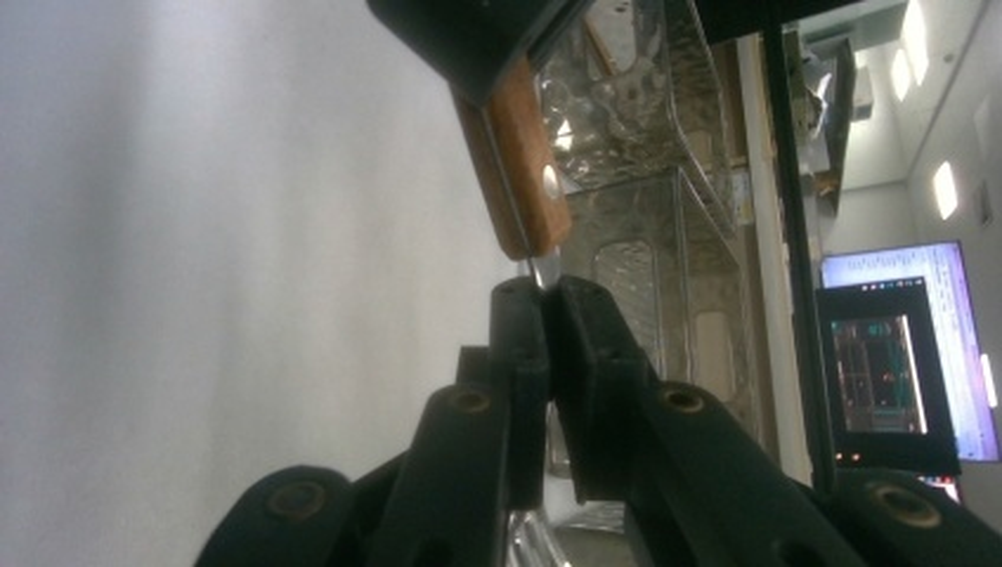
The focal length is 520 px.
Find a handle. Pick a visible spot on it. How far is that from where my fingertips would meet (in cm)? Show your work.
Where the fingertips would meet: at (540, 313), depth ≈ 11.2 cm
Handle: at (502, 126), depth ≈ 8.2 cm
Ahead = object depth - fingertip depth = 8.2 - 11.2 = -3.0 cm
Right of the fingertips ≈ -0.9 cm
Down from the fingertips ≈ -3.2 cm
Straight-line distance = sqrt(ahead^2 + right^2 + down^2) = sqrt((-3.0)^2 + (-0.9)^2 + (-3.2)^2) = 4.5 cm
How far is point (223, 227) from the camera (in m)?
0.128
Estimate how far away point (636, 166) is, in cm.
29.5
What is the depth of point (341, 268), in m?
0.160
